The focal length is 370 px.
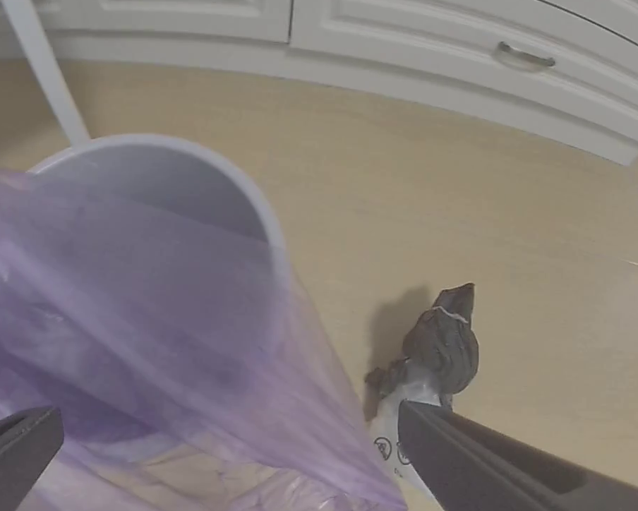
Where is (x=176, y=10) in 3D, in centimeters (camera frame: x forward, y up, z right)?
(52.0, 42.7, -22.8)

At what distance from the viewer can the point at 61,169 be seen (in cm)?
22.6

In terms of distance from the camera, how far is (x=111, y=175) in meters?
0.254

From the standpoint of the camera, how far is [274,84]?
2.141 ft

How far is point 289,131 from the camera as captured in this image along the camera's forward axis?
0.600m

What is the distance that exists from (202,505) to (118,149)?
24.1cm

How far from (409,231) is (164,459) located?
1.505 feet

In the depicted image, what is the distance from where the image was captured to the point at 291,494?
18.1 centimetres

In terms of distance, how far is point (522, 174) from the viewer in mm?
650

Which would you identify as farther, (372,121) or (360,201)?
(372,121)

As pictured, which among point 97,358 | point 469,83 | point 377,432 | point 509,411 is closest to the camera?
point 97,358

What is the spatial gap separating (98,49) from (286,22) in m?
0.406

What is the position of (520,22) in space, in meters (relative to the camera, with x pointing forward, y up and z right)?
(0.498, 0.349, 0.336)

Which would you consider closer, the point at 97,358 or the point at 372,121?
the point at 97,358

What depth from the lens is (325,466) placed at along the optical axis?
148 mm

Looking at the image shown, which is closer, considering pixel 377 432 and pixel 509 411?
pixel 377 432

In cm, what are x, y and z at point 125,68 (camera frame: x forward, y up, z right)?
(61.9, 38.6, -38.1)

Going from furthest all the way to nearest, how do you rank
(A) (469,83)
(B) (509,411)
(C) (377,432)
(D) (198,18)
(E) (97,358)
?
(A) (469,83)
(D) (198,18)
(B) (509,411)
(C) (377,432)
(E) (97,358)

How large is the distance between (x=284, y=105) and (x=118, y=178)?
0.437 metres

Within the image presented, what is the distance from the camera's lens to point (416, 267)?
52.1 centimetres

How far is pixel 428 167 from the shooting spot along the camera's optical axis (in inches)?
24.12

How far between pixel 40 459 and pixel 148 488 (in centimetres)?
9.8

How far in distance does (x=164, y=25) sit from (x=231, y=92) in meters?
0.181
